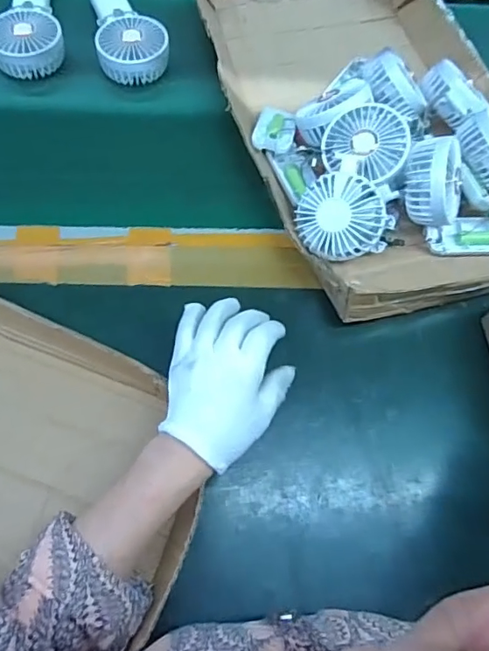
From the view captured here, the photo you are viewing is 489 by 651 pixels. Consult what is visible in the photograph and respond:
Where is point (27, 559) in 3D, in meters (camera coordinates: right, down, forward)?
(-0.158, 0.169, 0.365)

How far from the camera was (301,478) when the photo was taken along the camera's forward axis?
46.5 centimetres

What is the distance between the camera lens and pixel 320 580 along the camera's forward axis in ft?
1.433

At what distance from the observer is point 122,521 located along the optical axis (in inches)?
14.13

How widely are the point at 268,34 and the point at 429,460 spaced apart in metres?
0.569

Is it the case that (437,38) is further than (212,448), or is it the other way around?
(437,38)

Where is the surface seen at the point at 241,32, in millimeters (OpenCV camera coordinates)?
(-4, -395, 660)

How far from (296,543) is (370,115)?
0.424 m

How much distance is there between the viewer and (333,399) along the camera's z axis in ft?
1.635

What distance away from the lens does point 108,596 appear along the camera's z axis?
0.348 metres

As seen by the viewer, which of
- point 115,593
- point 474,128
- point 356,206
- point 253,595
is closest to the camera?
point 115,593

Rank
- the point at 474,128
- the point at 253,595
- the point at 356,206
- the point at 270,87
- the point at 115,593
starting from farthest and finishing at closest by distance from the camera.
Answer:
the point at 270,87 → the point at 474,128 → the point at 356,206 → the point at 253,595 → the point at 115,593

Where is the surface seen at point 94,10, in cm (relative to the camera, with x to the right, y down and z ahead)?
(-20.1, -42.1, 64.5)

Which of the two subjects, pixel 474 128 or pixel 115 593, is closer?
pixel 115 593

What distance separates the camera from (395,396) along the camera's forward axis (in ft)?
1.665

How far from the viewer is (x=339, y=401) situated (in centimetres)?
49.9

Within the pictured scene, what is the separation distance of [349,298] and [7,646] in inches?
14.72

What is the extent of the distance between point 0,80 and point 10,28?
2.56 inches

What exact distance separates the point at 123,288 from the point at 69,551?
255 millimetres

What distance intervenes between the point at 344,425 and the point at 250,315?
15.1 centimetres

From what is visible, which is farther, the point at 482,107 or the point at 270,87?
the point at 270,87

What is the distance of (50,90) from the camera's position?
62.0 centimetres

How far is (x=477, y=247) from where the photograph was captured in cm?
54.8
